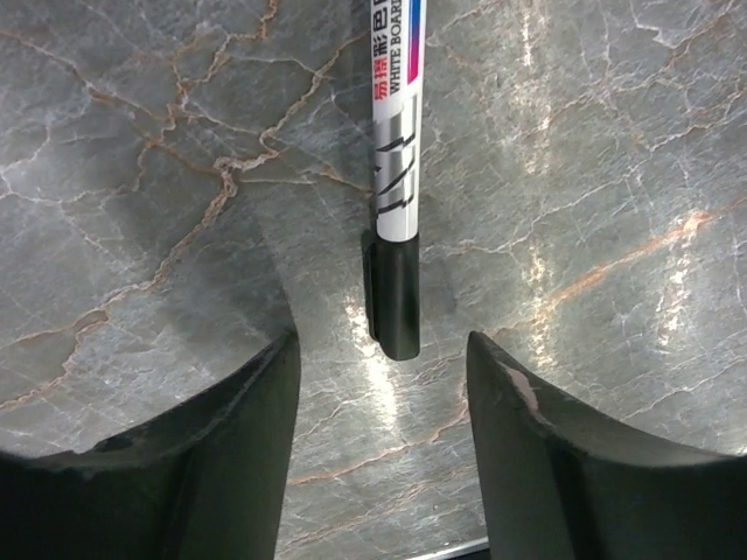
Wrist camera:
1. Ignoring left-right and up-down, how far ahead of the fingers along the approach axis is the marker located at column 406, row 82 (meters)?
0.015 m.
